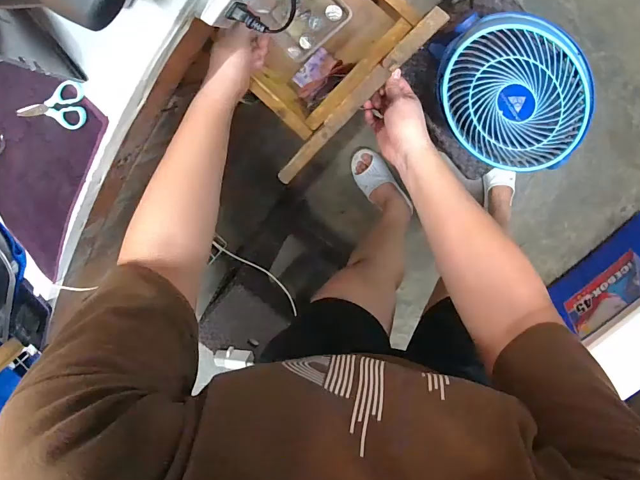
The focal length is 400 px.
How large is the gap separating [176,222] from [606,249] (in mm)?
1539

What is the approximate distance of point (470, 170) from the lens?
26.44 inches

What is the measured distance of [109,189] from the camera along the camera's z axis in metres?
0.45

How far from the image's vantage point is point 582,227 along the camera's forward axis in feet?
3.80

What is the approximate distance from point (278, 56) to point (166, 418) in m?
0.52

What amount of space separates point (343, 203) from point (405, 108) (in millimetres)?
770

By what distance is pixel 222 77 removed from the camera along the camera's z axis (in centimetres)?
38.7

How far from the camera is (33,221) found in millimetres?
430

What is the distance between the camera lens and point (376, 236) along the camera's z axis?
39.71 inches

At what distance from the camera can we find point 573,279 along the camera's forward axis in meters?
1.22

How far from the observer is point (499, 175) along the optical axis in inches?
41.79

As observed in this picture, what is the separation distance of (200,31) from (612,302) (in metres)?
1.23

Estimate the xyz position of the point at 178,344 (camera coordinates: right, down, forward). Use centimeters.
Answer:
(-10.3, 7.9, 27.2)

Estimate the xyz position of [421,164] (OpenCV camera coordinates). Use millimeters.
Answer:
(112, -81, 418)

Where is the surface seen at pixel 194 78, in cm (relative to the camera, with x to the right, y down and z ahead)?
(-15.1, -19.3, 43.0)

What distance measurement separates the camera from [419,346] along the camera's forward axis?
0.67m
